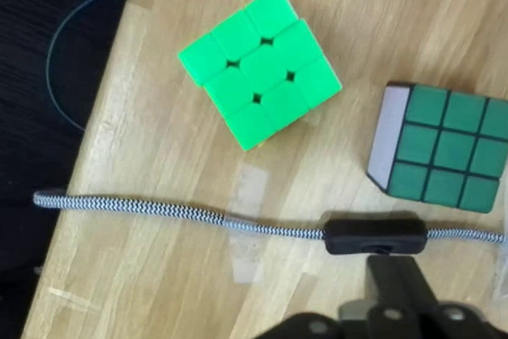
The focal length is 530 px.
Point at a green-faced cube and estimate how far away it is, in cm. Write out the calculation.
Pixel: (256, 62)
Edges: (227, 18), (296, 119)
Apparent size = √((296 - 227)² + (119 - 18)²) = 122 px
True size ≈ 5.4 cm
Distance = focal length × true size / apparent size = 530 × 5.4 / 122 = 23.5 cm
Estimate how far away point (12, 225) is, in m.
1.036
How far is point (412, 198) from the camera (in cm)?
26.5
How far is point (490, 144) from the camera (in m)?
0.260
